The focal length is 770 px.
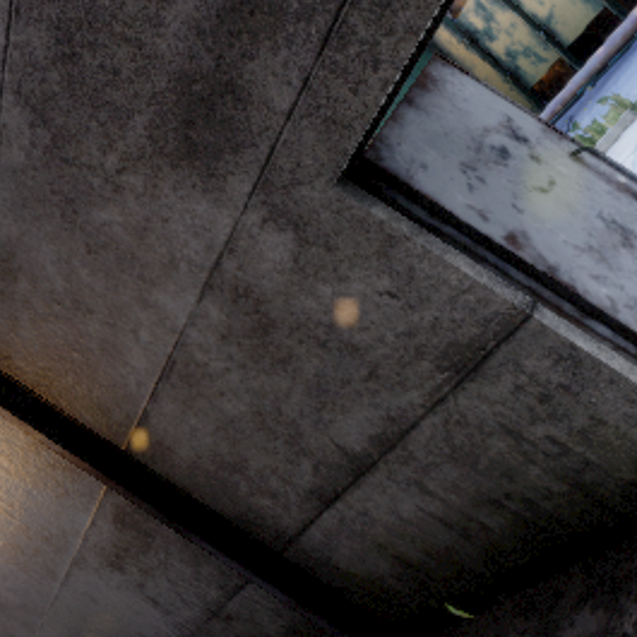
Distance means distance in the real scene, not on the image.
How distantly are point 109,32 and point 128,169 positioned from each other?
65 centimetres

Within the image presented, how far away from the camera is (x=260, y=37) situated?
122 inches

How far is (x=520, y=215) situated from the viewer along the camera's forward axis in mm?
3723

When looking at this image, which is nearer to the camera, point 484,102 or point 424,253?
point 424,253

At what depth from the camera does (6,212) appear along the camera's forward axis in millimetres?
4270

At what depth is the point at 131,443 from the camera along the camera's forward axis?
207 inches

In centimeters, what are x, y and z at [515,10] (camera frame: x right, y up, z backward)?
(338, 539, -1476)

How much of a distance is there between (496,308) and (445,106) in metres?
1.16

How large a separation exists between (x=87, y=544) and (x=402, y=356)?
4.14 m

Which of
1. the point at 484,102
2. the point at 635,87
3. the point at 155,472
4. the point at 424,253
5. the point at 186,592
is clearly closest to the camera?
the point at 424,253

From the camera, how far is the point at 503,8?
1506 centimetres

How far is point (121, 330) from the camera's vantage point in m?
4.53

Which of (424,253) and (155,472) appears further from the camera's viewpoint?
(155,472)

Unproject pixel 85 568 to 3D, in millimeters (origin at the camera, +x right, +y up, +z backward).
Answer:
(-2237, -2393, -6943)

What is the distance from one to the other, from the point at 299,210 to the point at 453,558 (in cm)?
243

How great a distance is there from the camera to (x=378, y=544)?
488cm

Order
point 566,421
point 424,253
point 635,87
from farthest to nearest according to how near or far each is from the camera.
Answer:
1. point 635,87
2. point 566,421
3. point 424,253

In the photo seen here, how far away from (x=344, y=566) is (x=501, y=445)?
69.9 inches

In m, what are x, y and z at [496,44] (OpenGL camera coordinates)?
(3.29, 5.19, -15.86)

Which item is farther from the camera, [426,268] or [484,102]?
[484,102]

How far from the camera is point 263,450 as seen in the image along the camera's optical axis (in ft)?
15.5

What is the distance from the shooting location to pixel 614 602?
12.4 ft

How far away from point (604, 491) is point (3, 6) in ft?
11.9
